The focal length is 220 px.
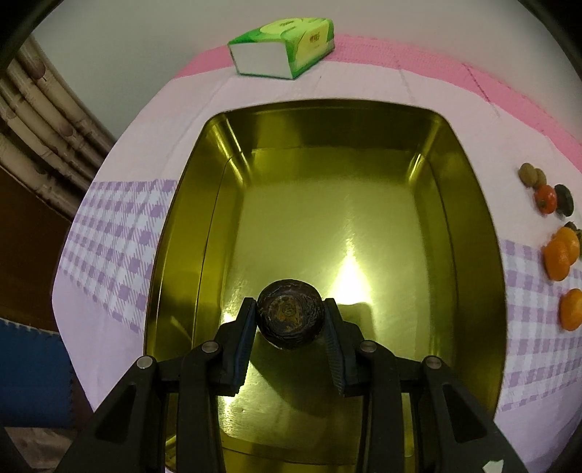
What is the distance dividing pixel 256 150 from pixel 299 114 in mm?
52

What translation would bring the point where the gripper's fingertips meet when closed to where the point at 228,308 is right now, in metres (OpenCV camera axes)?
(-0.039, 0.004, 0.006)

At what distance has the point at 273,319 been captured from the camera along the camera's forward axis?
107mm

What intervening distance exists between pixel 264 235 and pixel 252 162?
0.224ft

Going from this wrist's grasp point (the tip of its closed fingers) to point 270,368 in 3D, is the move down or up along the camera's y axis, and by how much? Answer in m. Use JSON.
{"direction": "down", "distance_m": 0.038}

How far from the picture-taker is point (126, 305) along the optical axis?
151 millimetres

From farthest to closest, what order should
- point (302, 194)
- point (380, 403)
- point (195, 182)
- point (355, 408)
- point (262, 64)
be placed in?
point (262, 64), point (302, 194), point (195, 182), point (355, 408), point (380, 403)

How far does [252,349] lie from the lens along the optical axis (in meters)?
0.126

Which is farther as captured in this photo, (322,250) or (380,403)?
(322,250)

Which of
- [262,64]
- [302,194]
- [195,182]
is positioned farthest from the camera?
[262,64]

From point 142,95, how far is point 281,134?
2.328 feet

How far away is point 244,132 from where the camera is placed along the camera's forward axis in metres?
0.156

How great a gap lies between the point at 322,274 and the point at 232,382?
87mm

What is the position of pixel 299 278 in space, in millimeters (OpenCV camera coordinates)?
(6, 19, 137)

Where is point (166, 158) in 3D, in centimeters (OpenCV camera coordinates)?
(-13.2, -9.6, 20.3)

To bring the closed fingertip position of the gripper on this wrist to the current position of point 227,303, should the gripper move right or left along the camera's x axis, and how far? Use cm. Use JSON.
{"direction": "left", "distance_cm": 4.0}

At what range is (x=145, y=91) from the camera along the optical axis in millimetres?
474

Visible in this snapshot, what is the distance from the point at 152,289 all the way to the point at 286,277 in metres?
0.079

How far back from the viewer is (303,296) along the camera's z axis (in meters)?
0.110

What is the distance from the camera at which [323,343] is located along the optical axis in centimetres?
12.1

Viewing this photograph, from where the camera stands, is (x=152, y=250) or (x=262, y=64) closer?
(x=152, y=250)

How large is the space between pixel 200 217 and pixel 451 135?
179 mm

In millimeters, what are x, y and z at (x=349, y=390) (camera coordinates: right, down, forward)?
(20, 48, 63)

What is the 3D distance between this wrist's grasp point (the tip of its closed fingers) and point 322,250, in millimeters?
41

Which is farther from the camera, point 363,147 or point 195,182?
point 363,147

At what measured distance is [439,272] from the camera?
0.123 meters

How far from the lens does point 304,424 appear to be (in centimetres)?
10.4
